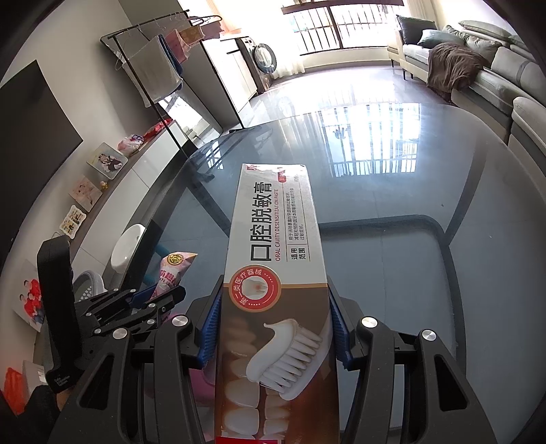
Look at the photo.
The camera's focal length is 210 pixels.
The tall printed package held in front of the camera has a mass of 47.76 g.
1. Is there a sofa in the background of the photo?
Yes, there is a sofa in the background at the upper right.
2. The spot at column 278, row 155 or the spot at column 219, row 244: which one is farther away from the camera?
The spot at column 278, row 155.
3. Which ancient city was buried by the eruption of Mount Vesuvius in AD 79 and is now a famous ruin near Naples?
The city was Pompeii.
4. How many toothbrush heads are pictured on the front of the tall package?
There is one toothbrush head pictured on it.
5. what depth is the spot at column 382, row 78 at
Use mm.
1661 millimetres.
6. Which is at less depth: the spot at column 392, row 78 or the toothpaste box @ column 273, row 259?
The toothpaste box @ column 273, row 259.
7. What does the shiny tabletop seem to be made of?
Dark, glossy glass
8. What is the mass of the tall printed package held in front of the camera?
The package has a mass of 47.76 g.
